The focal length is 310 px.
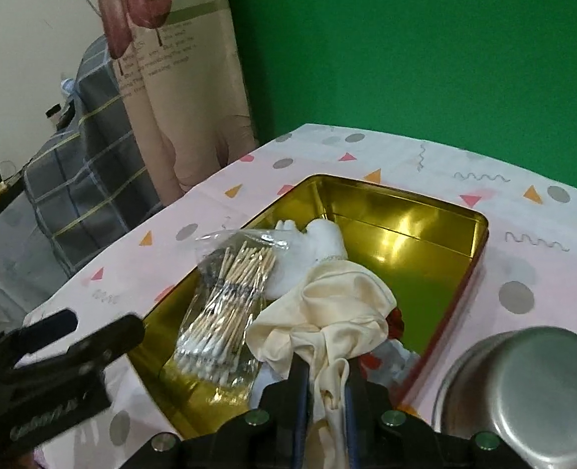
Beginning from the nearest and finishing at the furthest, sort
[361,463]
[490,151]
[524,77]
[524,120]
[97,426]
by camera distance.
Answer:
[361,463] → [97,426] → [524,77] → [524,120] → [490,151]

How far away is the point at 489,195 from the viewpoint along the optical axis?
0.917 ft

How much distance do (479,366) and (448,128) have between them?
346 millimetres

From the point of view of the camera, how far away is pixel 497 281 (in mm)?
198

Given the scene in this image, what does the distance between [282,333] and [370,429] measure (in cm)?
5.2

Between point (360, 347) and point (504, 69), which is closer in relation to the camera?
point (360, 347)

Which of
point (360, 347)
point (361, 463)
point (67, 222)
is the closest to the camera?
point (361, 463)

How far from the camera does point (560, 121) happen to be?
235mm

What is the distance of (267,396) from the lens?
87 millimetres

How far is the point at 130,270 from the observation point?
34.9cm

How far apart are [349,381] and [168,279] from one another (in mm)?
265

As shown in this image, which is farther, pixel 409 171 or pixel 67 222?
pixel 67 222

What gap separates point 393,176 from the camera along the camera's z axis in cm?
35.1

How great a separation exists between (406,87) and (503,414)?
1.396 ft

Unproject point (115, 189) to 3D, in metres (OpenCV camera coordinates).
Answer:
(-0.437, -0.125, 0.685)

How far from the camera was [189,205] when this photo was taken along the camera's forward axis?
17.24 inches

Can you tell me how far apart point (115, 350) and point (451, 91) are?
445 mm

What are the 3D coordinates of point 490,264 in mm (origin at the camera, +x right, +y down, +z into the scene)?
(166, 20, 213)

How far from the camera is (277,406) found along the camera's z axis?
0.263 ft

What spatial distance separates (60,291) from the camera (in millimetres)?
367

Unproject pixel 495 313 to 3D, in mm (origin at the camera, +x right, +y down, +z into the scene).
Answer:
(148, 53, 179)

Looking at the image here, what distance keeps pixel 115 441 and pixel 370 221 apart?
0.986 feet

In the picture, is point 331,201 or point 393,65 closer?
point 331,201
